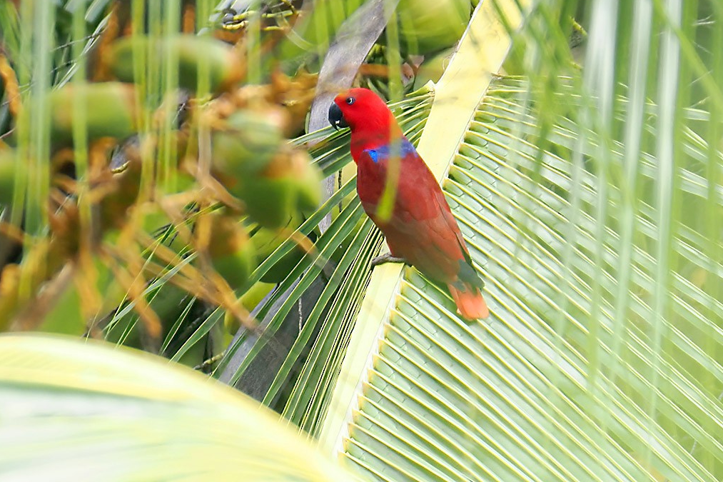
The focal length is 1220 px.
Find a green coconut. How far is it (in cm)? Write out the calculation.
Pixel: (186, 60)
Edge pixels: (109, 53), (243, 68)
Apparent size = sqrt((243 - 109)**2 + (68 - 53)**2) = 135 px
Physical size ~ 18.0 cm
Distance from the camera = focal length * physical size / apparent size = 1220 * 18.0 / 135 = 162.7 cm
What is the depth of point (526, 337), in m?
1.806
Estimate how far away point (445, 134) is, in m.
2.096
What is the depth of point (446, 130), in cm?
209.7
